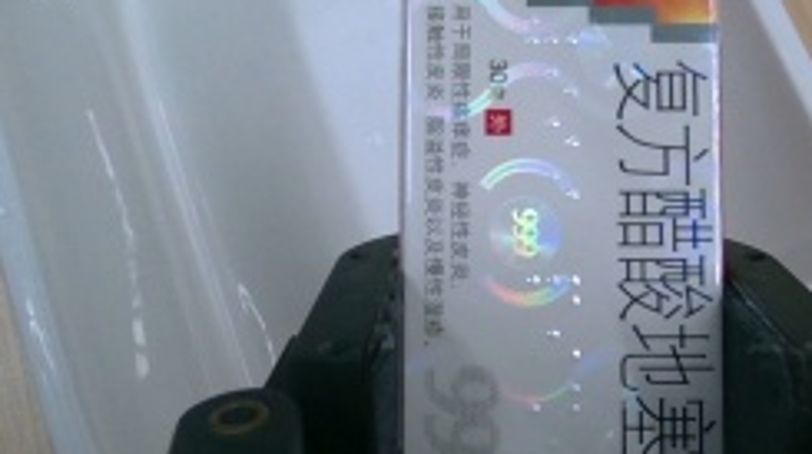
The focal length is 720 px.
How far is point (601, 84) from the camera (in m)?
0.085
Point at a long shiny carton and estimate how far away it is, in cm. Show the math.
Position in the image: (558, 253)
Opposite edges: (402, 251), (720, 251)
Apparent span = 720 - 402 = 318 px
True span ≈ 3.8 cm
Distance = focal length * true span / apparent span = 720 * 3.8 / 318 = 8.6 cm
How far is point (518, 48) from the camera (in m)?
0.086
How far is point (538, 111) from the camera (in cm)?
8.6
